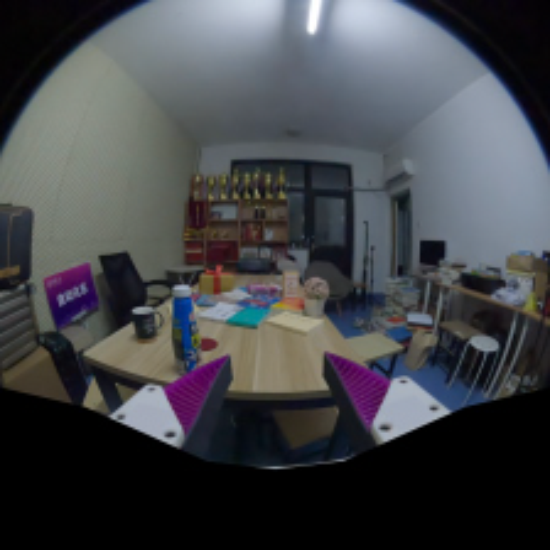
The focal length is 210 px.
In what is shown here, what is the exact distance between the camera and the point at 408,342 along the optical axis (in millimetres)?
1739

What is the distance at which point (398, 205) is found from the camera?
11.507 ft

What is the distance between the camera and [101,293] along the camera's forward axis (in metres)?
1.549

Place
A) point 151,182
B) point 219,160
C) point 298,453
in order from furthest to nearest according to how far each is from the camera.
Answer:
1. point 219,160
2. point 151,182
3. point 298,453

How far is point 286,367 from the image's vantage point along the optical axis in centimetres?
55.6

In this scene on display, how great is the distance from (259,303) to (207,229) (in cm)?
269.1

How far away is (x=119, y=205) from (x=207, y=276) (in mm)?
1469

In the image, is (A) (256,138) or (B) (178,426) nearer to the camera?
(B) (178,426)

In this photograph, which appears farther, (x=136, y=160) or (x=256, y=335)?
(x=136, y=160)

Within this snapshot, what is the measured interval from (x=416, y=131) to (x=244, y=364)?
3609 millimetres

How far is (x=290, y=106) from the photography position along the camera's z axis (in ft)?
7.422

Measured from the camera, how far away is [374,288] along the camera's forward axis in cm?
391.2

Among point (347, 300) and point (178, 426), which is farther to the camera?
point (347, 300)

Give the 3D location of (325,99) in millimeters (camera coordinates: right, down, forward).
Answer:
(632, -2250, 2006)

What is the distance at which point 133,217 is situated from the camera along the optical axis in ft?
6.535

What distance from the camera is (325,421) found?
2.965 ft

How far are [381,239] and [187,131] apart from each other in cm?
404.2

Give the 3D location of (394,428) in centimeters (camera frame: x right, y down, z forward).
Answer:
(4.6, 6.0, 5.6)

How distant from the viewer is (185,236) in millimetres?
3355

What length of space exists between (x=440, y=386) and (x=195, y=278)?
124.66 inches

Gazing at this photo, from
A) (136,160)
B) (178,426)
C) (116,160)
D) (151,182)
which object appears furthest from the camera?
(151,182)

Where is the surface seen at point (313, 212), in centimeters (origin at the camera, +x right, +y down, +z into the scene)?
(66.5, -111.4, 374.8)

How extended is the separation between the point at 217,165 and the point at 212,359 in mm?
3808
